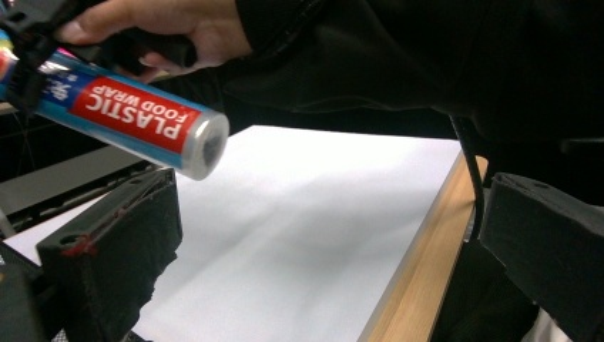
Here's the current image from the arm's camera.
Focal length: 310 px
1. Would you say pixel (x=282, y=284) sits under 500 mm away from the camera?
Yes.
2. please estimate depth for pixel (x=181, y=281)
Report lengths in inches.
~12.5 in.
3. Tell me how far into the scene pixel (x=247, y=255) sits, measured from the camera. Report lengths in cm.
~34.3 cm.
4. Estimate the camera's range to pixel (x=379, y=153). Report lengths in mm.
~548 mm.
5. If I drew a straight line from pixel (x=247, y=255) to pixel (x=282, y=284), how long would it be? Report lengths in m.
~0.064 m.
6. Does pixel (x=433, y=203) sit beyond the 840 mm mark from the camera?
No.
